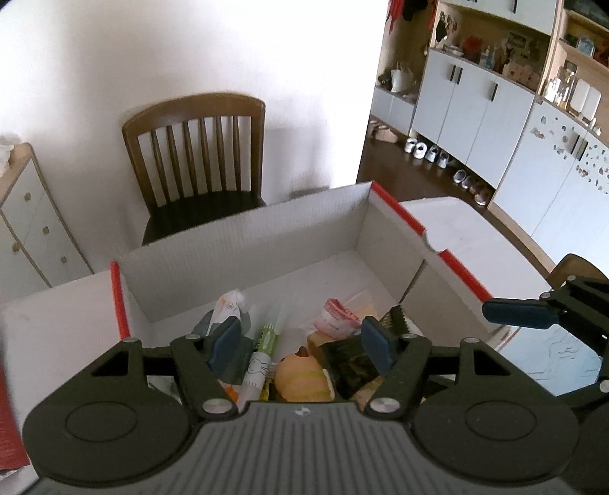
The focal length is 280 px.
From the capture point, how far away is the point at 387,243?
12.34 inches

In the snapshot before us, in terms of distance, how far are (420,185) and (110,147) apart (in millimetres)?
1998

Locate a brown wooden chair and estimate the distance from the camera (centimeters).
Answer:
(198, 159), 90.5 centimeters

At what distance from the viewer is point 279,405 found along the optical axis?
0.193ft

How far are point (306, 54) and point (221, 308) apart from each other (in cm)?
92.6

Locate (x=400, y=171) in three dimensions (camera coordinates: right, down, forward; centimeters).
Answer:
(79.7, -64.3, 210.7)

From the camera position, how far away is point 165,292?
10.18 inches

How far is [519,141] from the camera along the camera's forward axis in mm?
1381

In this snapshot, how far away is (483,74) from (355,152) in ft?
4.425

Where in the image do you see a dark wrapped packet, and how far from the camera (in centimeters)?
(350, 362), 22.0 centimeters

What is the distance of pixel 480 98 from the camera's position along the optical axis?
1532 mm

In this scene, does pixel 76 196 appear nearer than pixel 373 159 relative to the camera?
Yes

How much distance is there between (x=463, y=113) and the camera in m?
1.730

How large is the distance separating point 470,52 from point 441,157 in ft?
3.412

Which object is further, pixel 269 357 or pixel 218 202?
pixel 218 202

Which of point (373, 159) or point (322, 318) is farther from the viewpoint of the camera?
point (373, 159)

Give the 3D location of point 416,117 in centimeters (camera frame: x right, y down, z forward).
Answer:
(103.7, -120.3, 218.6)

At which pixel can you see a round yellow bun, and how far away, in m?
(301, 377), 0.215 m

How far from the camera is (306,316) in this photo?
307 millimetres

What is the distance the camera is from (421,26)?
1864mm
